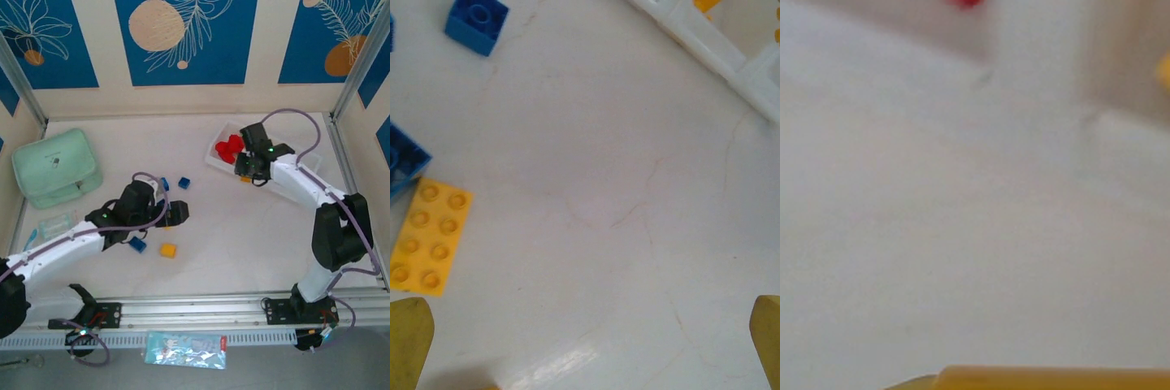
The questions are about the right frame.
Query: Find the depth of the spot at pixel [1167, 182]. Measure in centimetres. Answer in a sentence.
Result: The camera is separated from the spot at pixel [1167, 182] by 16.6 centimetres.
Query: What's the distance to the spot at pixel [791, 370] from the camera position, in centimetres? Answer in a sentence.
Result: The camera is separated from the spot at pixel [791, 370] by 24.2 centimetres.
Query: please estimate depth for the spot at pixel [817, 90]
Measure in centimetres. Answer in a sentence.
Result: The distance between the lens and the spot at pixel [817, 90] is 24.0 centimetres.
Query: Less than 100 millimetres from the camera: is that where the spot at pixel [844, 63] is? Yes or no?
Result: no
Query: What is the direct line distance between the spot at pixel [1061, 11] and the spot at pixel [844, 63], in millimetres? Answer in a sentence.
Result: In the real scene, the spot at pixel [1061, 11] and the spot at pixel [844, 63] are separated by 76 millimetres, point to point.
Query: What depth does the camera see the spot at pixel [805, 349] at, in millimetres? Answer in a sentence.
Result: The z-distance from the camera to the spot at pixel [805, 349] is 241 millimetres.
